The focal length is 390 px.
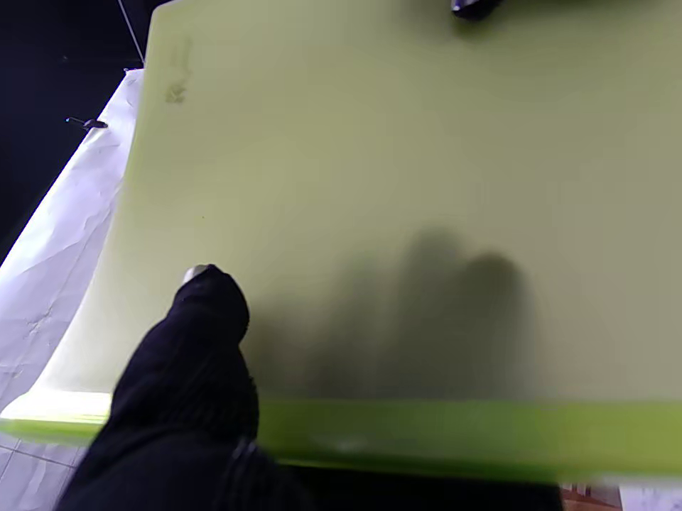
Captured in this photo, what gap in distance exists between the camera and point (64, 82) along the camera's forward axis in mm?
2221

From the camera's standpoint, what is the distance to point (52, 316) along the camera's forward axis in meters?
0.66

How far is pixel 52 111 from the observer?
7.105 feet

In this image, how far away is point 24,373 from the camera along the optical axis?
0.61 meters

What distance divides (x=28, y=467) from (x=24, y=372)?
0.16 meters

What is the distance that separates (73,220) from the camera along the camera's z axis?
30.64 inches

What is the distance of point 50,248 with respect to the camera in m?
0.74

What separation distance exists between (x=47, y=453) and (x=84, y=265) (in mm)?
343

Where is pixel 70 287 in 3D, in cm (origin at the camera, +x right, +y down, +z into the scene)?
(-52.2, 6.2, 69.4)

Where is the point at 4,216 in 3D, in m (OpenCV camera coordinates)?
(-1.859, -0.221, 1.955)

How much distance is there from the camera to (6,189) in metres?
1.96

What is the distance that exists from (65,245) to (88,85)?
7.163 ft

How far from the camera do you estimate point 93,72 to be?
2.37m

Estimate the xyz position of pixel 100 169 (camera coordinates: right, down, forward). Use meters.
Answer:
(-0.562, -0.202, 0.858)

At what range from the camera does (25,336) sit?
643 millimetres
